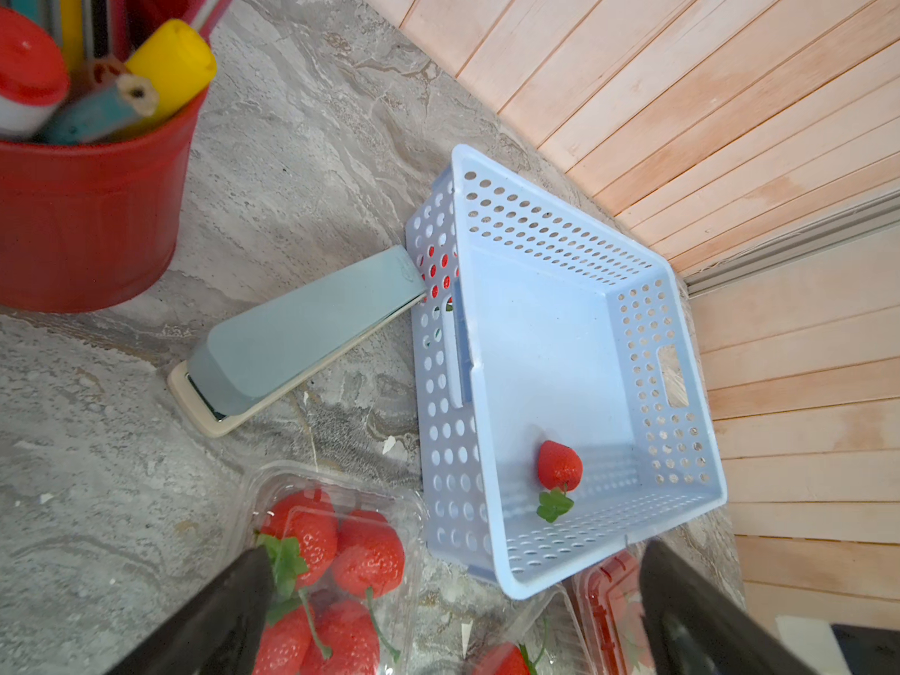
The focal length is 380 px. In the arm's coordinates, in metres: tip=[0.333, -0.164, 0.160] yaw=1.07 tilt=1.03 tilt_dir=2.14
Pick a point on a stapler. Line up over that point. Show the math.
Stapler: at (298, 333)
Spot straight below the gripper: (306, 537)
Offset right in the picture ≈ -0.023 m
Offset up in the picture ≈ 0.080 m
Picture right, in the arm's axes = (cos(yaw), sin(yaw)) = (cos(1.07), sin(1.07)) = (0.480, 0.877)
Picture up, in the arm's axes = (-sin(yaw), cos(yaw)) = (-0.877, 0.480)
Move = offset right * picture right + offset up * picture up = -0.023 * (0.480, 0.877) + 0.080 * (-0.877, 0.480) = (-0.081, 0.018) m
Target = tip + move = (0.333, -0.164) + (-0.081, 0.018) = (0.252, -0.146) m
Distance to move = sqrt((-0.081)^2 + 0.018^2) = 0.083 m
Already lined up (within 0.02 m)? 0.083 >= 0.02, so no
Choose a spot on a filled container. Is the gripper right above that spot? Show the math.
Filled container: at (332, 572)
Spot straight below the gripper: (306, 537)
Offset right in the picture ≈ 0.016 m
Offset up in the picture ≈ -0.015 m
Picture right, in the arm's axes = (cos(yaw), sin(yaw)) = (cos(1.07), sin(1.07)) = (0.480, 0.877)
Picture up, in the arm's axes = (-sin(yaw), cos(yaw)) = (-0.877, 0.480)
Move = offset right * picture right + offset up * picture up = 0.016 * (0.480, 0.877) + (-0.015) * (-0.877, 0.480) = (0.021, 0.007) m
Target = tip + move = (0.333, -0.164) + (0.021, 0.007) = (0.354, -0.157) m
Distance to move = sqrt(0.021^2 + 0.007^2) = 0.022 m
Lined up (within 0.02 m)? 0.022 >= 0.02, so no
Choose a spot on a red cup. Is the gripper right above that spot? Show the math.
Red cup: at (51, 223)
Spot straight below the gripper: (306, 537)
Offset right in the picture ≈ -0.104 m
Offset up in the picture ≈ 0.086 m
Picture right, in the arm's axes = (cos(yaw), sin(yaw)) = (cos(1.07), sin(1.07)) = (0.480, 0.877)
Picture up, in the arm's axes = (-sin(yaw), cos(yaw)) = (-0.877, 0.480)
Move = offset right * picture right + offset up * picture up = -0.104 * (0.480, 0.877) + 0.086 * (-0.877, 0.480) = (-0.125, -0.050) m
Target = tip + move = (0.333, -0.164) + (-0.125, -0.050) = (0.208, -0.214) m
Distance to move = sqrt((-0.125)^2 + (-0.050)^2) = 0.135 m
Lined up (within 0.02 m)? 0.135 >= 0.02, so no
